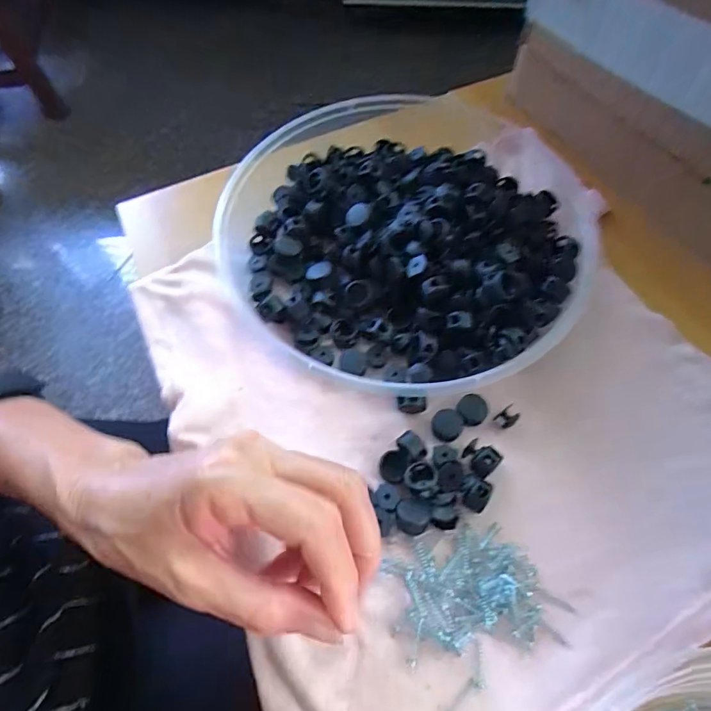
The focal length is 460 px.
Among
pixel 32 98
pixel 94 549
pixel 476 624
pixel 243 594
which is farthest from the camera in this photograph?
pixel 32 98

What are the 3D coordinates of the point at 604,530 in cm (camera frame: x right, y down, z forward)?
(13.0, 9.2, 24.2)

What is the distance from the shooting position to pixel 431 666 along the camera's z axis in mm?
214

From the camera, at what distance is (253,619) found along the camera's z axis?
172mm

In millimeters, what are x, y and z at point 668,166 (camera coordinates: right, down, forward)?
(198, -120, 293)

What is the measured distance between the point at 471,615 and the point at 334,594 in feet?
0.296

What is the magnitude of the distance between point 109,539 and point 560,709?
20.8cm

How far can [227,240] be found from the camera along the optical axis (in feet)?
1.052

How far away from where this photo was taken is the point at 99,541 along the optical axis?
0.192 metres

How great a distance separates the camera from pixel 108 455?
0.224 meters

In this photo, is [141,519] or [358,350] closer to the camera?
[141,519]

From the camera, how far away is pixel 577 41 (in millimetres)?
318

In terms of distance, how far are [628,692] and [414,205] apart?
0.272 m

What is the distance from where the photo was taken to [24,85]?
107.3 centimetres

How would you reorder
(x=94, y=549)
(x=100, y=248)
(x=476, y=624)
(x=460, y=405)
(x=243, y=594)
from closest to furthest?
(x=243, y=594) < (x=94, y=549) < (x=476, y=624) < (x=460, y=405) < (x=100, y=248)

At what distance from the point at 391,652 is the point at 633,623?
0.378 feet

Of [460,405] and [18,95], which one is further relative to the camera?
[18,95]

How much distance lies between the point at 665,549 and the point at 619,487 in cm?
3.4

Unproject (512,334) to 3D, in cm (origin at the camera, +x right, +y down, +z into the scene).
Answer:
(8.7, -1.2, 25.6)

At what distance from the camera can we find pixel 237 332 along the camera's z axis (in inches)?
11.61

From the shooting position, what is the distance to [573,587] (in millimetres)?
229

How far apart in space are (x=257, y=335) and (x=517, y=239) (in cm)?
17.3

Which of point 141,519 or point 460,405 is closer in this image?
point 141,519
